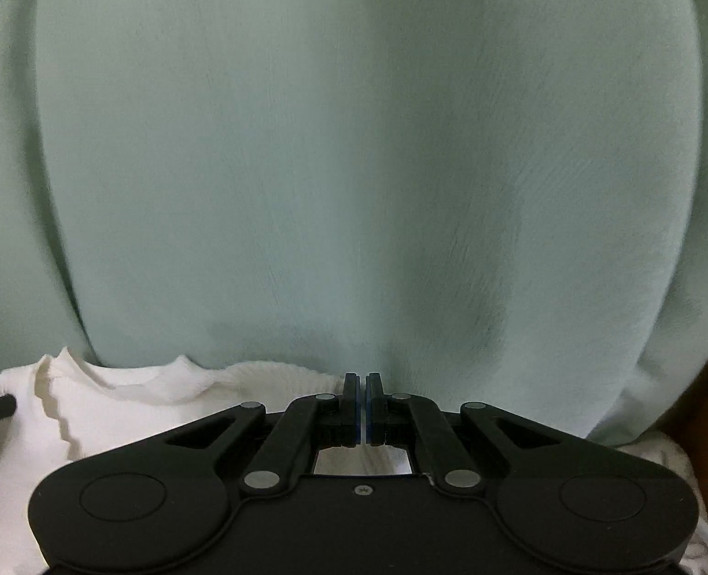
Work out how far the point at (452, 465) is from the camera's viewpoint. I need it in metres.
0.06

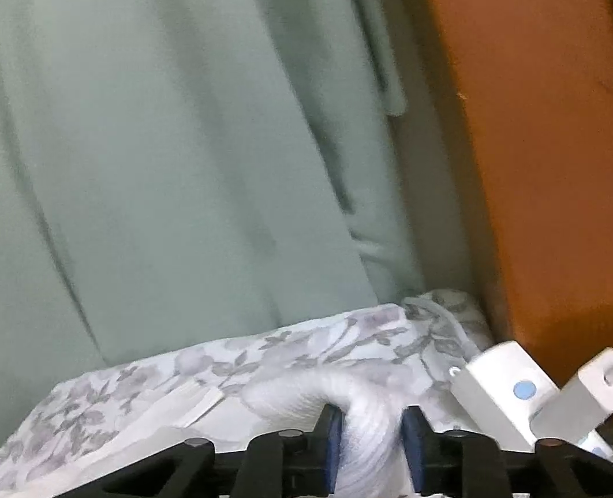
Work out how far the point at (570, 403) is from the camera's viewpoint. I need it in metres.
0.16

